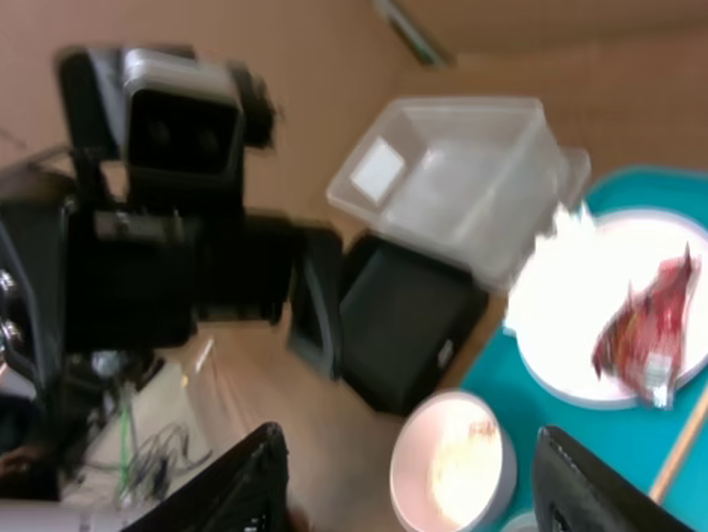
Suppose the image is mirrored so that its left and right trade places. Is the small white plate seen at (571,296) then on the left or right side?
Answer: Left.
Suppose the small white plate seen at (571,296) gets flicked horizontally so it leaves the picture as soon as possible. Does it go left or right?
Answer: Right.
